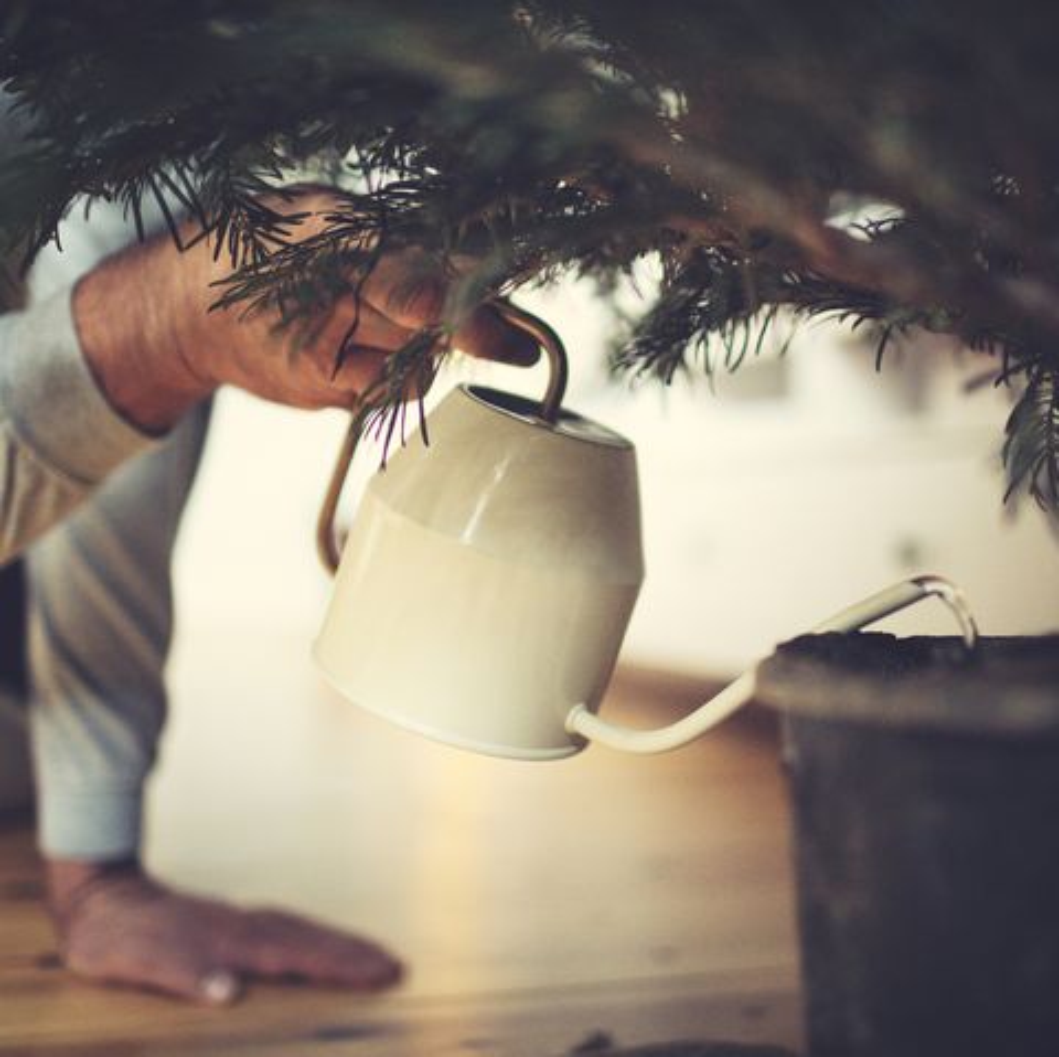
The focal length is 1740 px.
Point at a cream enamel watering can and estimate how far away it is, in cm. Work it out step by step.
Location: (512, 581)
Edges: (321, 548), (969, 641)
Size in pixels = sqrt((969 - 321)^2 + (641 - 548)^2) = 655 px
Actual size ≈ 27.0 cm
Distance from the camera = focal length * actual size / size in pixels = 1740 * 27.0 / 655 = 71.7 cm
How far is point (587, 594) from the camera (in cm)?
71.1
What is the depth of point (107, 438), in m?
0.811
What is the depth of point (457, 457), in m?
0.727
